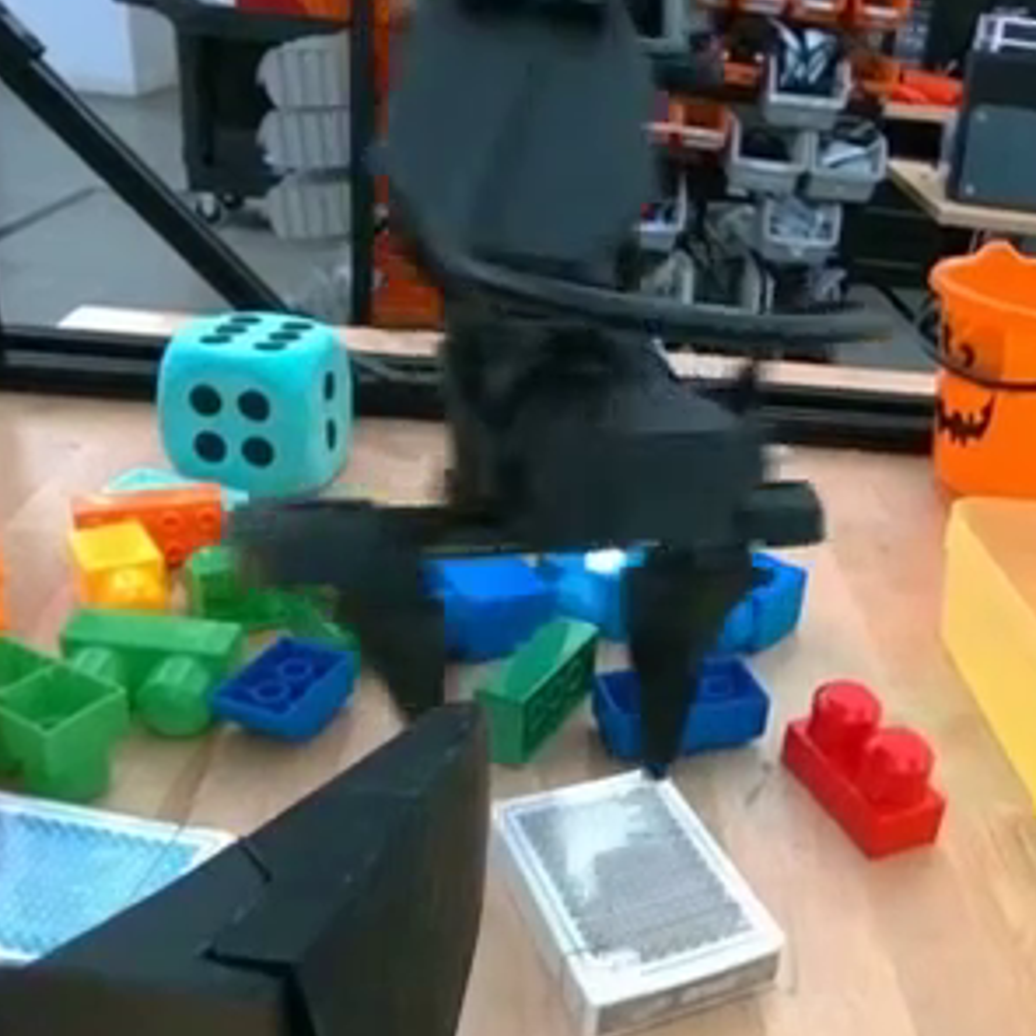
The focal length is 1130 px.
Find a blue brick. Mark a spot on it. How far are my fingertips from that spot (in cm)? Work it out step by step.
Where the fingertips would meet: at (784, 751), depth ≈ 10.9 cm
Blue brick: at (285, 694), depth ≈ 41.4 cm
Ahead = object depth - fingertip depth = 41.4 - 10.9 = 30.5 cm
Right of the fingertips ≈ -15.3 cm
Down from the fingertips ≈ 3.1 cm
Straight-line distance = √(ahead² + right² + down²) = √(30.5² + (-15.3)² + 3.1²) = 34.3 cm
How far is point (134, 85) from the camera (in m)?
4.39
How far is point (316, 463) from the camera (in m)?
0.60
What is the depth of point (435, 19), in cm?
30.7
